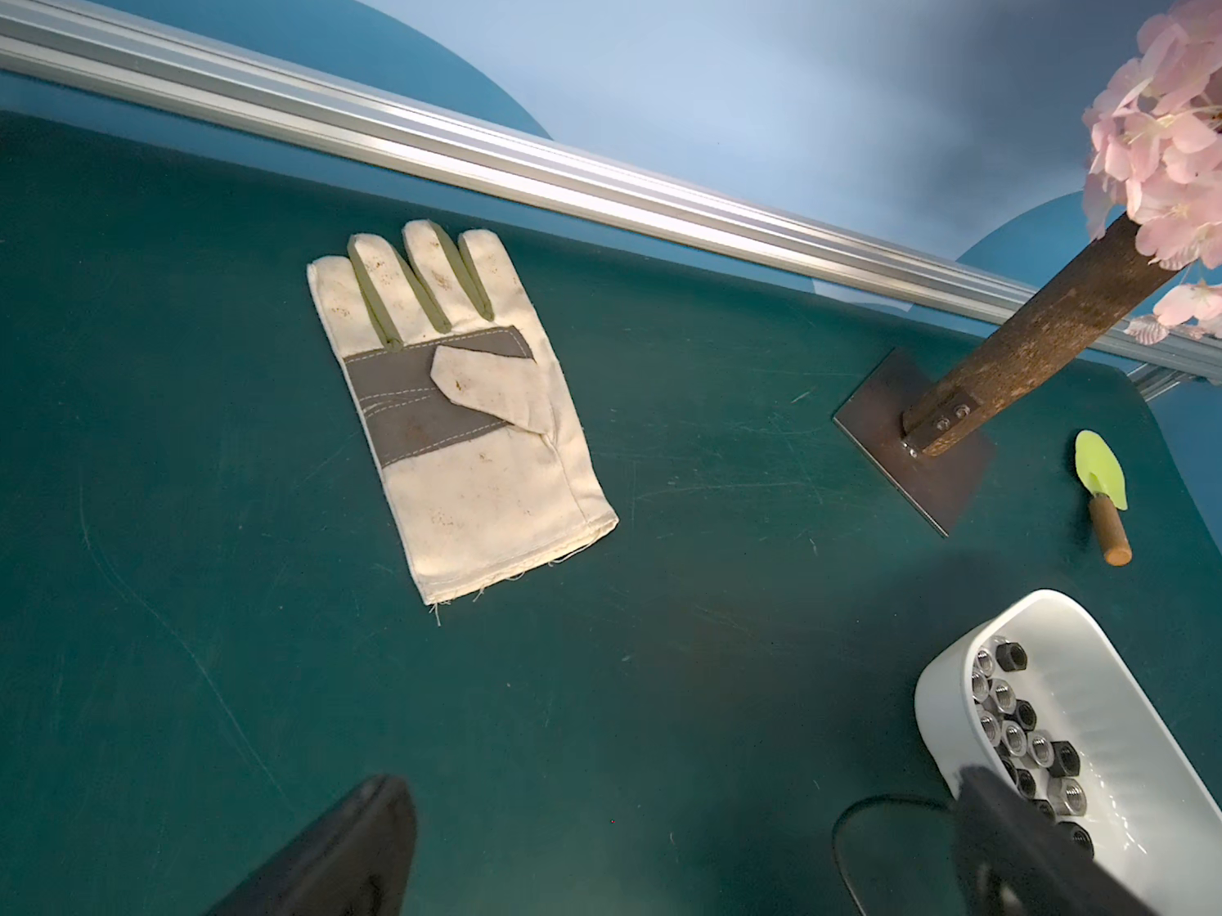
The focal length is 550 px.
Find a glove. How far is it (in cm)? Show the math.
Position in the image: (440, 345)
Opposite edges: (405, 257), (524, 571)
Span in pixels = sqrt((524 - 405)^2 + (571 - 257)^2) = 336 px
Actual span ≈ 22.4 cm
Distance from the camera = focal length * actual span / span in pixels = 550 * 22.4 / 336 = 36.7 cm
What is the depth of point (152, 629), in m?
0.26
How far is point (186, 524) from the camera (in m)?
0.28
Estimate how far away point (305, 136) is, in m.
0.34
